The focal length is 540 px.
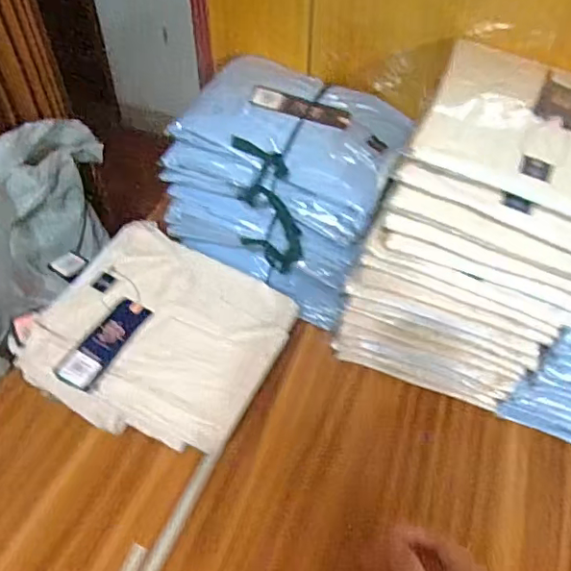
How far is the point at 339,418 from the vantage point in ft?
2.17

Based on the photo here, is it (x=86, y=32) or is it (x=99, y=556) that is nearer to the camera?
(x=99, y=556)

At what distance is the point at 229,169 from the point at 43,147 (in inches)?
36.38

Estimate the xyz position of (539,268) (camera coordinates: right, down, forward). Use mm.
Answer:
(238, -16, 509)

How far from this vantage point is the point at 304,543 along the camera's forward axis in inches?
22.60

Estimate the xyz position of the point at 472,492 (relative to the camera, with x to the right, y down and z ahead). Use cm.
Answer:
(21.0, 23.3, 61.0)

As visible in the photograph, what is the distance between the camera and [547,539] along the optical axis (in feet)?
1.90

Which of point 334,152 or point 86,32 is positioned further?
point 86,32

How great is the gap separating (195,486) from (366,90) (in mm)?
547

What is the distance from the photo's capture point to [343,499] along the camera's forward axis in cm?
60.1

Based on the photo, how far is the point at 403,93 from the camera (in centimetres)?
72.1

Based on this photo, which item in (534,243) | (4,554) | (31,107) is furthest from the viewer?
(31,107)

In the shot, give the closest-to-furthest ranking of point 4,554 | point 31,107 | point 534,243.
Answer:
1. point 534,243
2. point 4,554
3. point 31,107

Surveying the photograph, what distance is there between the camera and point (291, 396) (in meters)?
0.68

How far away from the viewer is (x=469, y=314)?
58.4 centimetres

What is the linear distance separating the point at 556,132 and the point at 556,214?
0.08m

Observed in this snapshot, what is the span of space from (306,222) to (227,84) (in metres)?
0.19

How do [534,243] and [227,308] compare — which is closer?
[534,243]

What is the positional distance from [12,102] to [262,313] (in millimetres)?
1223

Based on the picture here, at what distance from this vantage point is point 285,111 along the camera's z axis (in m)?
0.64

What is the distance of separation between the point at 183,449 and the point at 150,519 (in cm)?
7.9

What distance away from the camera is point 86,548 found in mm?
566

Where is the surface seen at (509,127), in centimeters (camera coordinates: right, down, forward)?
(20.0, -14.1, 48.3)
